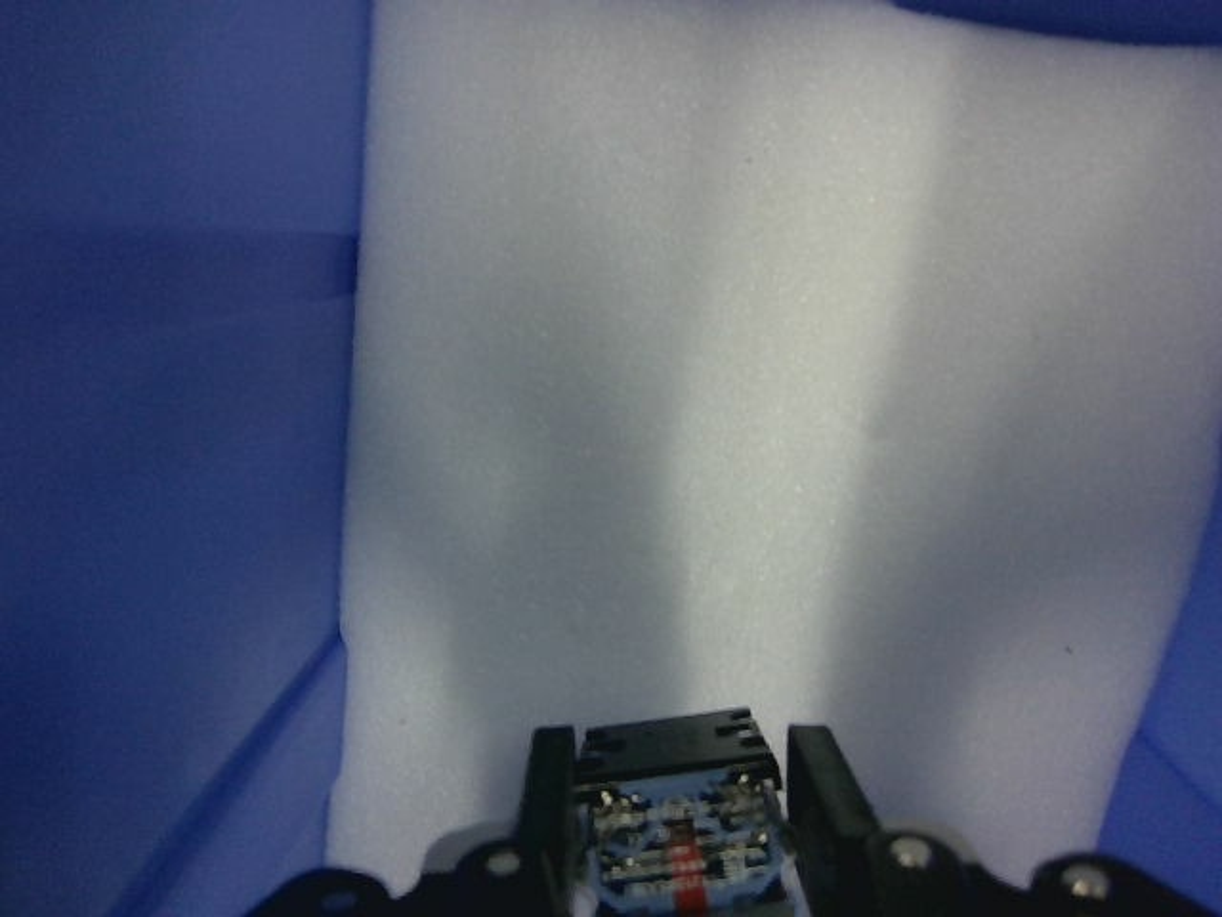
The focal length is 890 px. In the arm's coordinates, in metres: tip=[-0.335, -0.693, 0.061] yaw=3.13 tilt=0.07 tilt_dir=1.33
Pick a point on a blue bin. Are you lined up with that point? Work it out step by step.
Blue bin: at (172, 480)
Spot straight below the gripper: (680, 780)
Error right in the picture ≈ -0.068 m
Error up in the picture ≈ 0.063 m
Picture right, in the arm's axes = (cos(yaw), sin(yaw)) = (cos(3.13), sin(3.13)) = (-1.000, 0.012)
Picture up, in the arm's axes = (-sin(yaw), cos(yaw)) = (-0.012, -1.000)
Move = error right · picture right + error up · picture up = -0.068 · (-1.000, 0.012) + 0.063 · (-0.012, -1.000) = (0.067, -0.064) m
Target = tip + move = (-0.335, -0.693) + (0.067, -0.064) = (-0.268, -0.757) m
Length of the move = √(0.067² + (-0.064)²) = 0.093 m
Lined up (within 0.02 m)? 0.093 ≥ 0.02, so no
